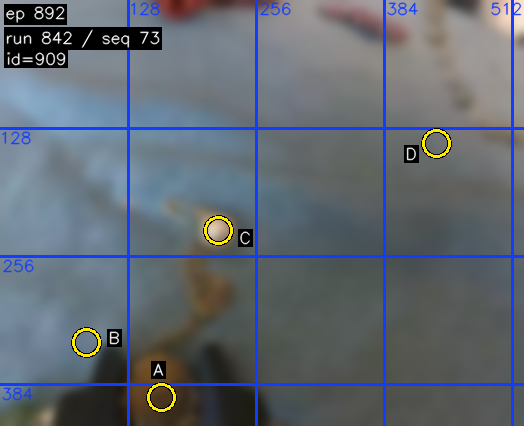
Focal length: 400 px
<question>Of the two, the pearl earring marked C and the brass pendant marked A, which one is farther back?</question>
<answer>Of the two, the pearl earring marked C and the brass pendant marked A, the farther is the pearl earring.</answer>
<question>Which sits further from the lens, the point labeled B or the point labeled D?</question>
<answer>Between the point labeled D and the point labeled B, the one lying at greater depth is the point labeled D.</answer>
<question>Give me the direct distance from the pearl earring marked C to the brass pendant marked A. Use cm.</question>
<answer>The pearl earring marked C and the brass pendant marked A sit about 6.1 cm from each other.</answer>
